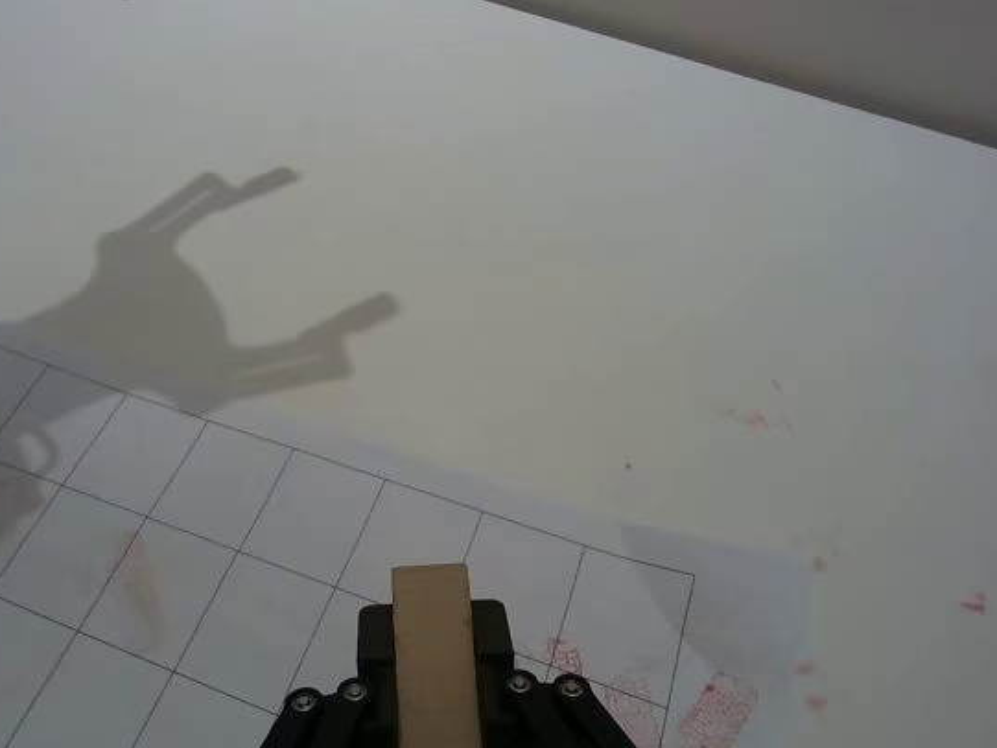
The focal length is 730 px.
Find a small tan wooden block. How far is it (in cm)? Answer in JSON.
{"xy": [433, 599], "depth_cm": 15.9}
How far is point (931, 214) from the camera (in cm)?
27.2
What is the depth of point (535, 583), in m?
0.221
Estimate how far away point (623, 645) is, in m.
0.210
